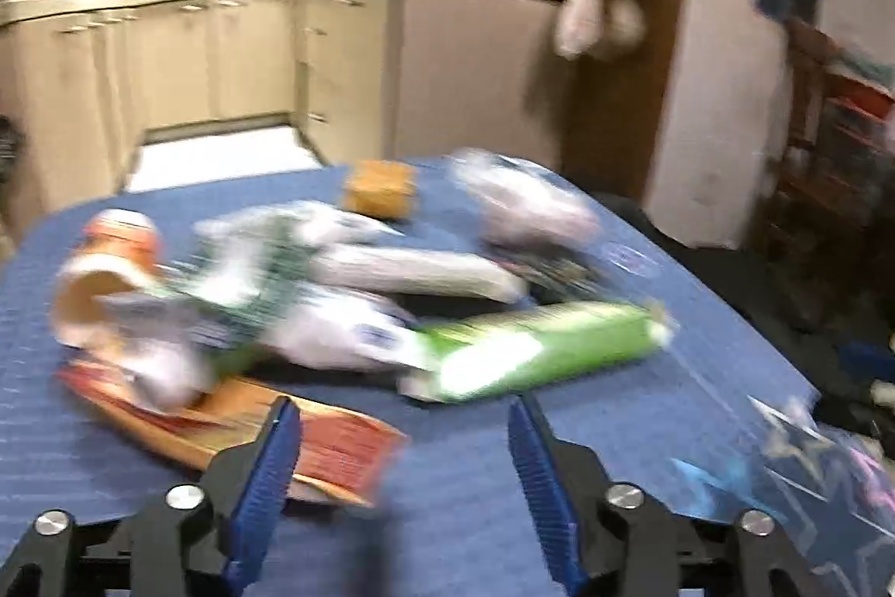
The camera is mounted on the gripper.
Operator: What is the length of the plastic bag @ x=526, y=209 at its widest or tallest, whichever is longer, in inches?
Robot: 4.1 inches
